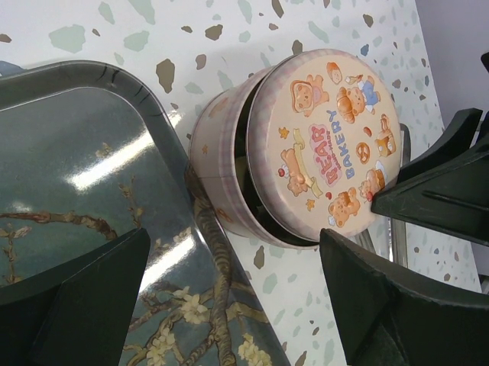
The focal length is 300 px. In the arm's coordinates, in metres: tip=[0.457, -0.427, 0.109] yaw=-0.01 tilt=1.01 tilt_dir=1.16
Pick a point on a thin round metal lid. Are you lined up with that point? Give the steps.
Thin round metal lid: pixel (323, 142)
Going straight down, the gripper lands at: (177, 223)
Gap right in the picture ~ 0.070 m
Gap up in the picture ~ 0.055 m
Picture right, in the arm's axes = (cos(yaw), sin(yaw)) = (cos(-0.01), sin(-0.01)) = (1.000, -0.010)
Picture up, in the arm's axes = (-sin(yaw), cos(yaw)) = (0.010, 1.000)
Move = gap right * picture right + gap up * picture up = 0.070 * (1.000, -0.010) + 0.055 * (0.010, 1.000) = (0.071, 0.054) m
Target = tip + move = (0.457, -0.427) + (0.071, 0.054) = (0.528, -0.373) m
Distance to move = sqrt(0.071**2 + 0.054**2) = 0.089 m
Lined up (within 0.02 m)? 0.089 >= 0.02, so no
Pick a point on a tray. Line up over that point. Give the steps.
Tray: pixel (94, 165)
Going straight down, the gripper lands at: (177, 223)
Gap right in the picture ~ -0.055 m
Gap up in the picture ~ 0.039 m
Picture right, in the arm's axes = (cos(yaw), sin(yaw)) = (cos(-0.01), sin(-0.01)) = (1.000, -0.010)
Picture up, in the arm's axes = (-sin(yaw), cos(yaw)) = (0.010, 1.000)
Move = gap right * picture right + gap up * picture up = -0.055 * (1.000, -0.010) + 0.039 * (0.010, 1.000) = (-0.055, 0.040) m
Target = tip + move = (0.457, -0.427) + (-0.055, 0.040) = (0.402, -0.387) m
Distance to move = sqrt((-0.055)**2 + 0.040**2) = 0.068 m
Lined up before the move (within 0.02 m)? 0.068 >= 0.02, so no
